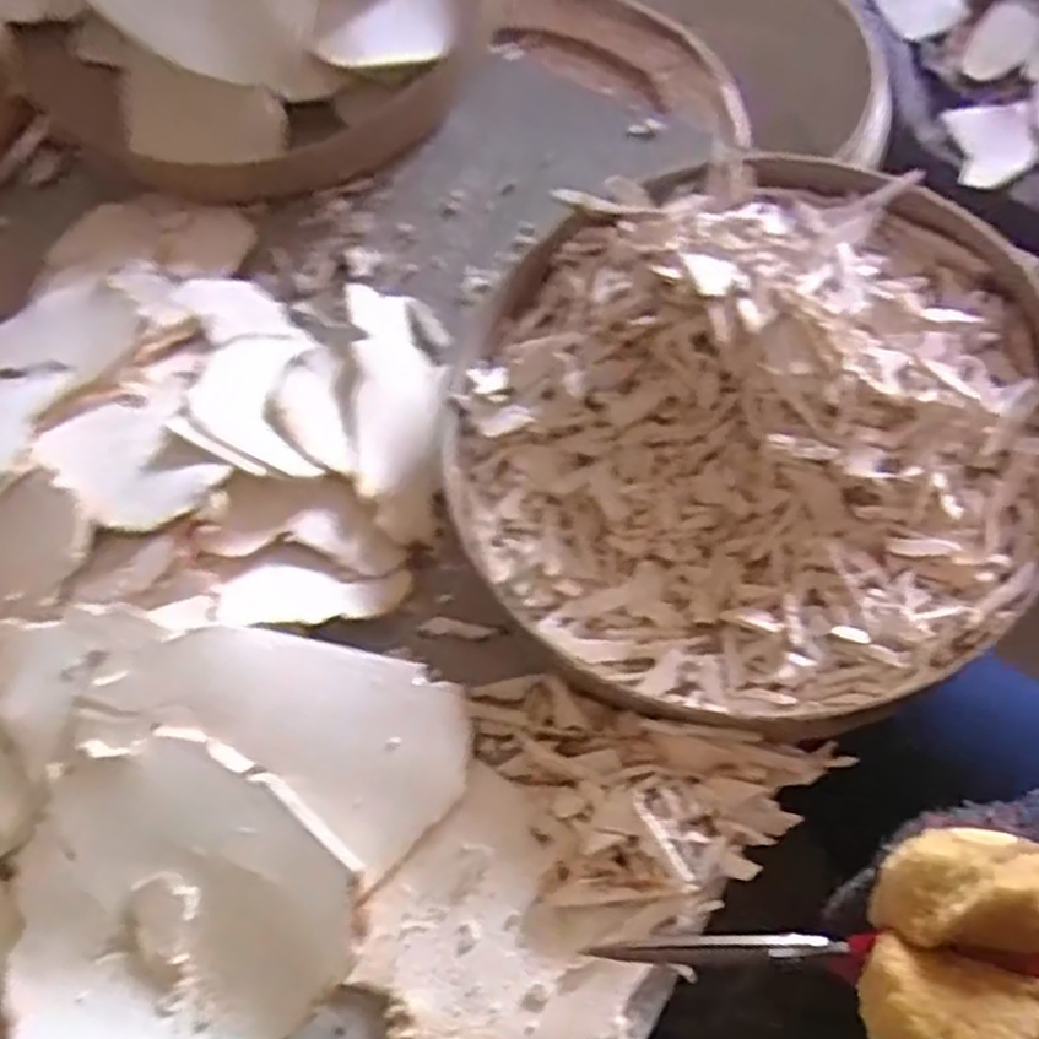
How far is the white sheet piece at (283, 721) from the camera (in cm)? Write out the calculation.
Edge pixels: (111, 657), (401, 862)
True size ≈ 16.1 cm
Size in pixels = √((401 − 111)² + (862 − 657)²) = 355 px
Focal length ≈ 970 px
Depth = focal length × true size ÷ size in pixels = 970 × 16.1 ÷ 355 = 44.0 cm
